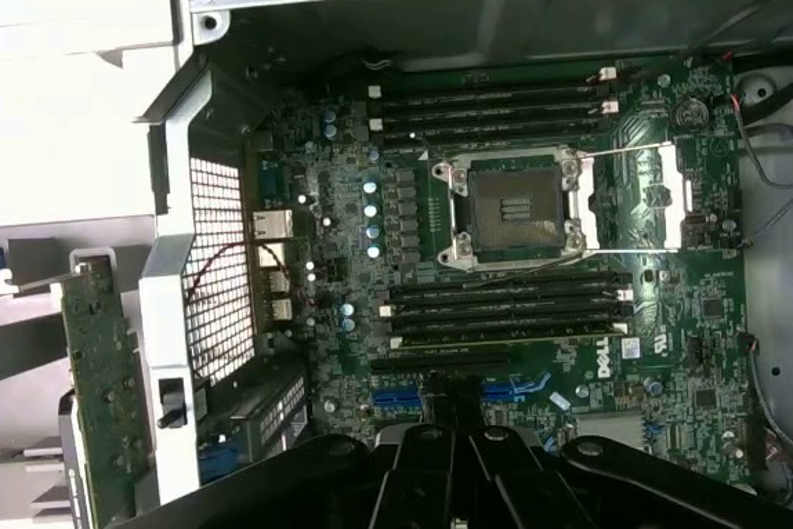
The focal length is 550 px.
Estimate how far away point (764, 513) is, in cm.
8.0
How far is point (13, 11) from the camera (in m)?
0.379
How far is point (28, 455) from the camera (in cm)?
36.0
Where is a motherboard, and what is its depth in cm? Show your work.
Position in the image: (522, 227)
Edge pixels: (257, 294), (742, 267)
Size in the image = sqrt((742 - 257)^2 + (294 - 267)^2) = 486 px
Real size ≈ 30.7 cm
Depth = focal length * real size / size in the image = 550 * 30.7 / 486 = 34.7 cm
